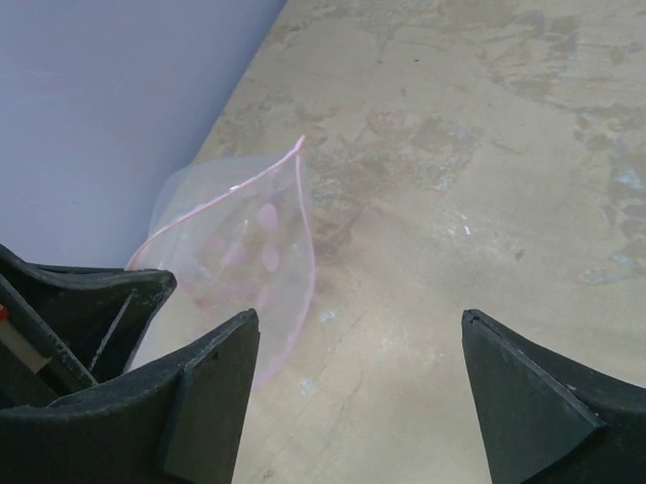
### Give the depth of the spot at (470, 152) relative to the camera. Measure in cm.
42.5

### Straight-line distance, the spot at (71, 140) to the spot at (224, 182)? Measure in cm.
18.5

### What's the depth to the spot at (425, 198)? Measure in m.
0.433

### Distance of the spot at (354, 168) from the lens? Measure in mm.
494

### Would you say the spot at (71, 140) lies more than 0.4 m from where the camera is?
yes

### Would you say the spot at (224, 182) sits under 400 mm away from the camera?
no

